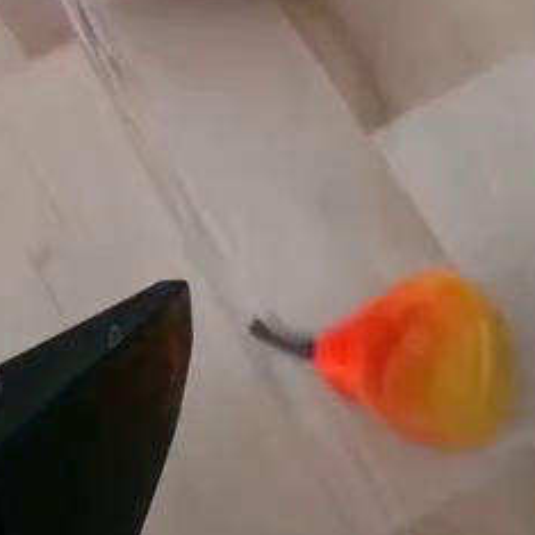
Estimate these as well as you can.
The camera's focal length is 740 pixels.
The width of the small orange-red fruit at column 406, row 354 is 2.7 cm.
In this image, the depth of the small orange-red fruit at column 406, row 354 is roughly 12.1 cm.
